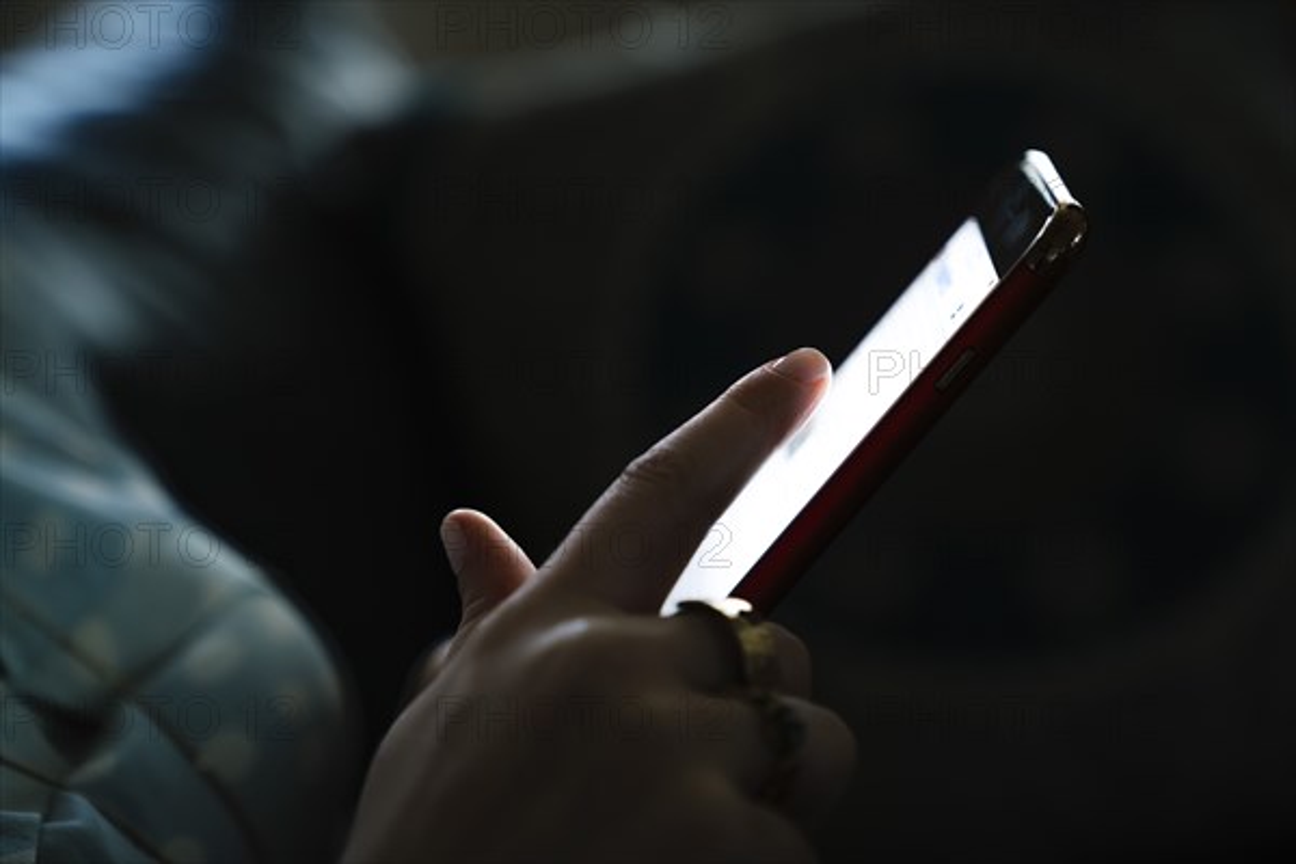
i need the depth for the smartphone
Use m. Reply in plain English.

From the look of it, the smartphone is 0.461 m from the camera.

